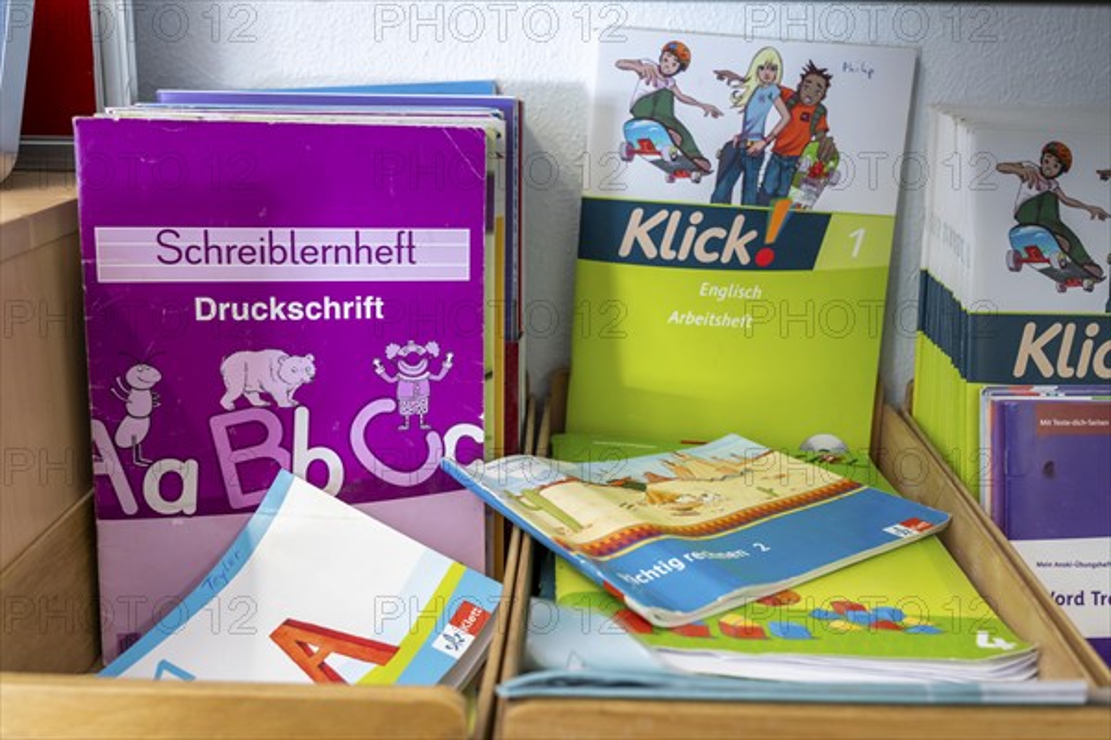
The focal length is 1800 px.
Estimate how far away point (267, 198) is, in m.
0.933
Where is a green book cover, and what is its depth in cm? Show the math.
Location: (737, 237)
Edges: (704, 437), (767, 45)
Apparent span = sqrt((767 - 704)^2 + (437 - 45)^2) = 397 px
Real span: about 23.8 cm
Distance from the camera = focal length * real span / apparent span = 1800 * 23.8 / 397 = 107.9 cm
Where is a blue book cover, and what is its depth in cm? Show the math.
Location: (697, 520)
Edges: (445, 468), (941, 528)
Apparent span = sqrt((941 - 445)^2 + (528 - 468)^2) = 500 px
Real span: about 26.5 cm
Distance from the camera = focal length * real span / apparent span = 1800 * 26.5 / 500 = 95.4 cm
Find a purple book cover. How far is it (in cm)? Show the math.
Location: (276, 337)
Edges: (110, 659), (365, 126)
Apparent span = sqrt((365 - 110)^2 + (659 - 126)^2) = 591 px
Real span: about 31.1 cm
Distance from the camera = focal length * real span / apparent span = 1800 * 31.1 / 591 = 94.7 cm
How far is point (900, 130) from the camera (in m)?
1.072
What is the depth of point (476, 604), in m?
0.919
